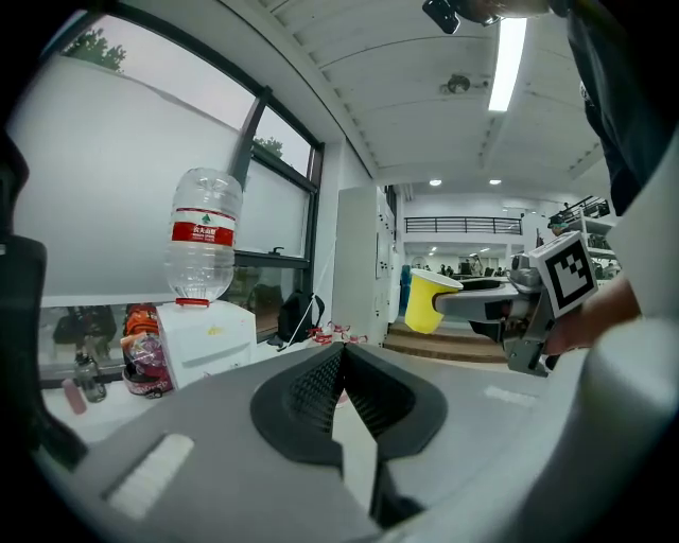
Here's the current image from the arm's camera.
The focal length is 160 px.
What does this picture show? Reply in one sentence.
A fisheye view from a gripper shows a bright indoor space with large windows, an upturned water bottle on a white dispenser, and another gripper with a square black-and-white marker holding a yellow cup.
Which is more close to camera, the cup seen at <428, 300> or pixel <280, 332>?
The cup seen at <428, 300>
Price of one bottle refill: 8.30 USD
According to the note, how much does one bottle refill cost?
8.30 USD
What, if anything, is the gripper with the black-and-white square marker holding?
A yellow cup
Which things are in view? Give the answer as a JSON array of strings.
["large water bottle", "white water dispenser", "yellow cup", "gripper with black-and-white marker", "black gripper fingers", "windows", "black backpack", "ceiling light", "white cabinets", "railing", "steps"]
